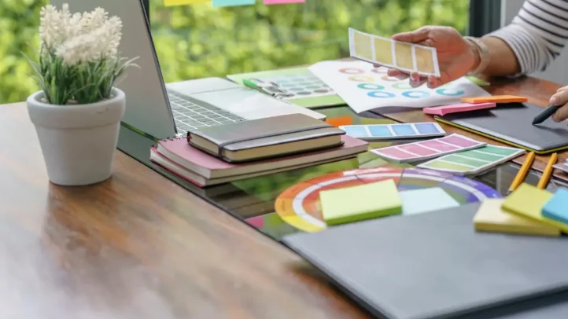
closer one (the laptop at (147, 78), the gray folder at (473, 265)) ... The gray folder.
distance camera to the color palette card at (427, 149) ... 4.3 ft.
